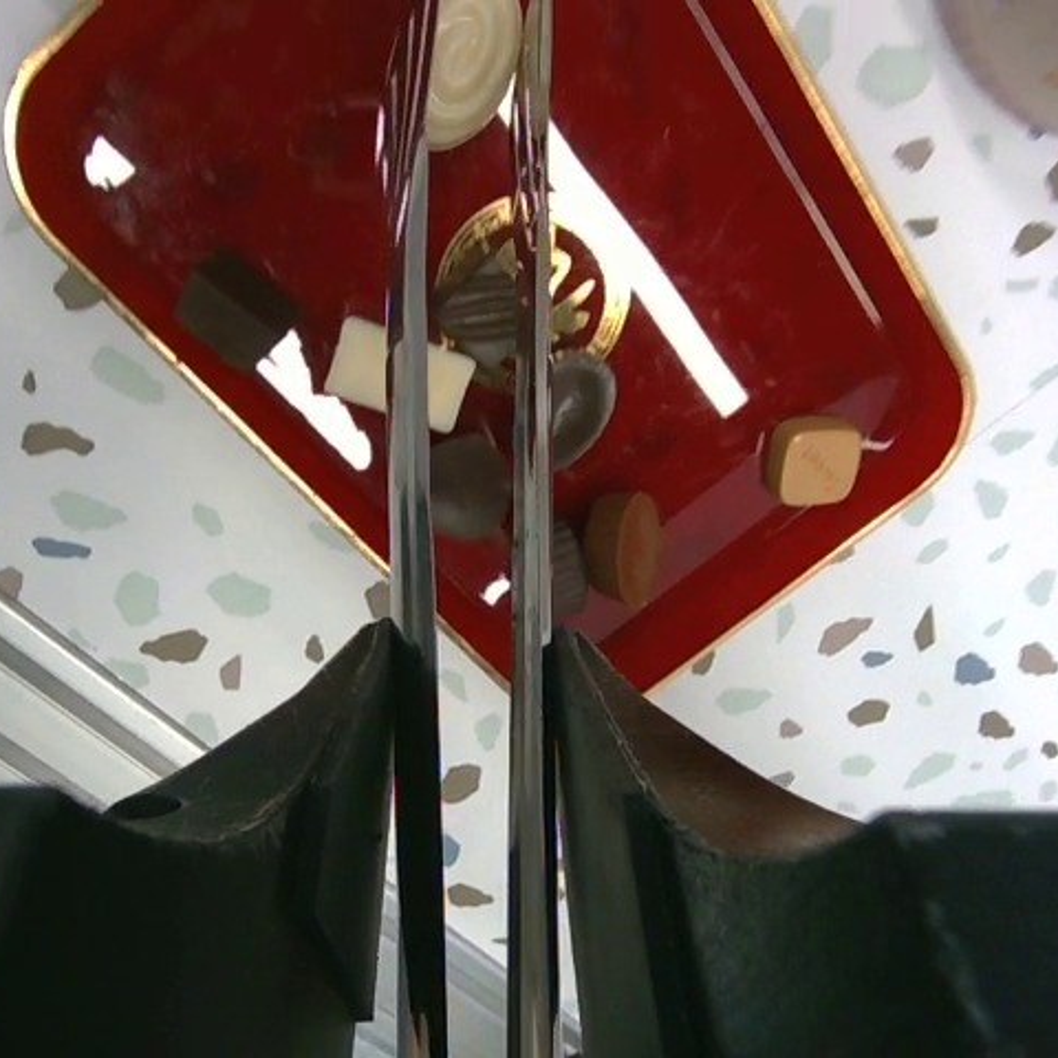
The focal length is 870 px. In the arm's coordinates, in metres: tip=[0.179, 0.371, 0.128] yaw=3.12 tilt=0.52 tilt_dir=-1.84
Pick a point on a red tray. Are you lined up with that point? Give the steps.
Red tray: at (232, 109)
Going straight down, the gripper lands at: (430, 479)
Offset right in the picture ≈ -0.046 m
Offset up in the picture ≈ 0.094 m
Picture right, in the arm's axes = (cos(yaw), sin(yaw)) = (cos(3.12), sin(3.12)) = (-1.000, 0.022)
Picture up, in the arm's axes = (-sin(yaw), cos(yaw)) = (-0.022, -1.000)
Move = offset right × picture right + offset up × picture up = -0.046 × (-1.000, 0.022) + 0.094 × (-0.022, -1.000) = (0.044, -0.095) m
Target = tip + move = (0.179, 0.371) + (0.044, -0.095) = (0.223, 0.276) m
Length of the move = √(0.044² + (-0.095)²) = 0.105 m
Lined up (within 0.02 m)? 0.105 ≥ 0.02, so no
